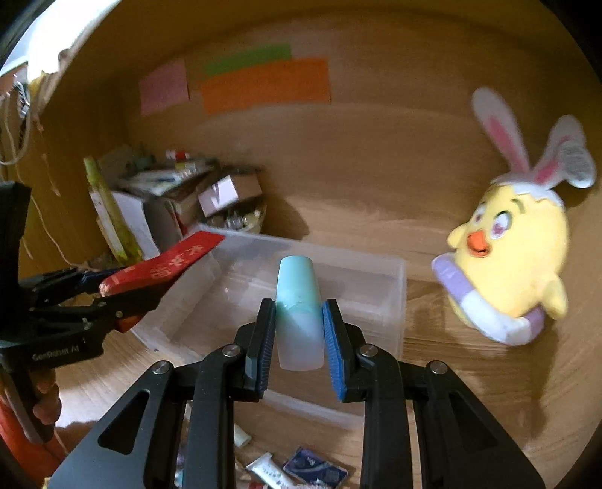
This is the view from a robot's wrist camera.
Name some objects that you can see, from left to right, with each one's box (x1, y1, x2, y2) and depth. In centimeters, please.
yellow-green bottle: [84, 156, 143, 266], 34.3 cm
small cardboard box: [112, 191, 182, 260], 28.8 cm
clear plastic box: [133, 232, 406, 426], 29.9 cm
pink paper note: [139, 58, 189, 115], 29.5 cm
small cardboard box: [199, 173, 262, 217], 30.4 cm
orange paper note: [201, 58, 331, 115], 24.1 cm
green paper note: [204, 44, 292, 77], 24.6 cm
white tube: [234, 423, 251, 448], 14.4 cm

